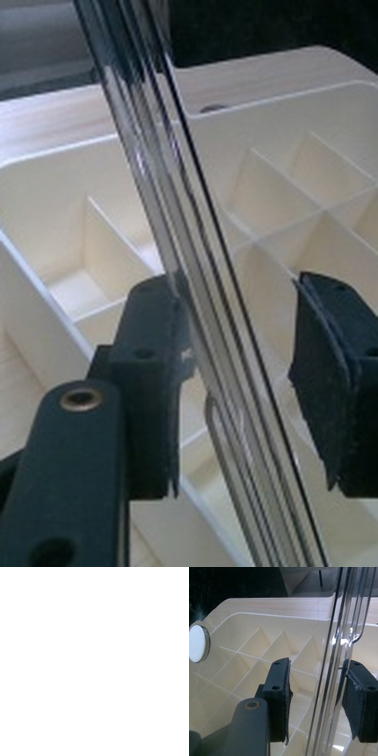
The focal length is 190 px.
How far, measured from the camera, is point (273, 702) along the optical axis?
0.241 feet

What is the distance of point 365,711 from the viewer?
0.072 meters

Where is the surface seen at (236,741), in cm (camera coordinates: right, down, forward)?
(-1.3, 2.2, 5.3)

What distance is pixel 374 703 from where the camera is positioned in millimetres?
71

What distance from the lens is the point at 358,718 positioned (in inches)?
3.00

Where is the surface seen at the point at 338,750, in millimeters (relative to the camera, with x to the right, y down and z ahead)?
(60, 96, 201)

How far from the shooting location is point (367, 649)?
22.6 cm

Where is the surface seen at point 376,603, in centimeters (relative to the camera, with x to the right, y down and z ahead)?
(17.2, -10.7, 33.9)

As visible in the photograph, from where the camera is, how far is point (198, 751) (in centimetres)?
5.6

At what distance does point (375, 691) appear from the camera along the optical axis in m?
0.071

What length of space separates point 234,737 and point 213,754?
0.011m

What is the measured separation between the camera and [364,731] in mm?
74

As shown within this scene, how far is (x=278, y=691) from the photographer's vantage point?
7.3cm
